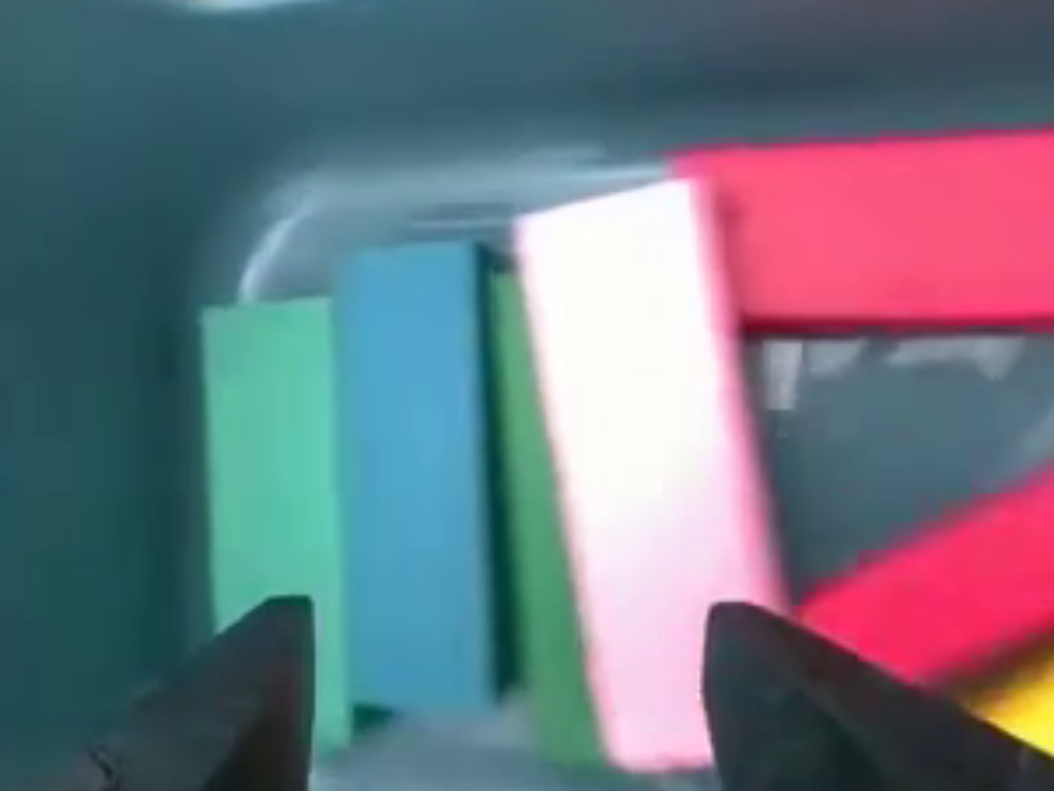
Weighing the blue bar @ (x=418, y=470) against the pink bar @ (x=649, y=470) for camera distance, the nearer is the pink bar.
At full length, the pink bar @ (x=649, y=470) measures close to 7.1 centimeters.
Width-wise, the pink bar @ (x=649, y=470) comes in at 2.5 centimeters.
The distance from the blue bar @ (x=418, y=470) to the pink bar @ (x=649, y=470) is 4.0 centimeters.
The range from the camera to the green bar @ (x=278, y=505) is 18.2 centimeters.
